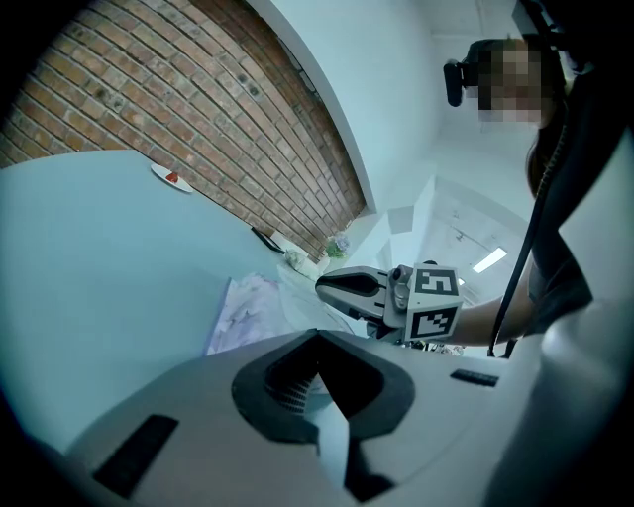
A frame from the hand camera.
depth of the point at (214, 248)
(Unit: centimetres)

About 26.0 cm from the camera.

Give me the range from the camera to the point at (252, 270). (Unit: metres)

Around 0.307 m.

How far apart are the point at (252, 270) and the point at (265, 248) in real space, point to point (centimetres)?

Around 26.0 cm.

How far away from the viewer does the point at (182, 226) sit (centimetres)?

Somewhere near 22.4 cm.

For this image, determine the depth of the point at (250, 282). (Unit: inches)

Roughly 5.8 in from the viewpoint.

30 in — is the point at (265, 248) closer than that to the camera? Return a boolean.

true

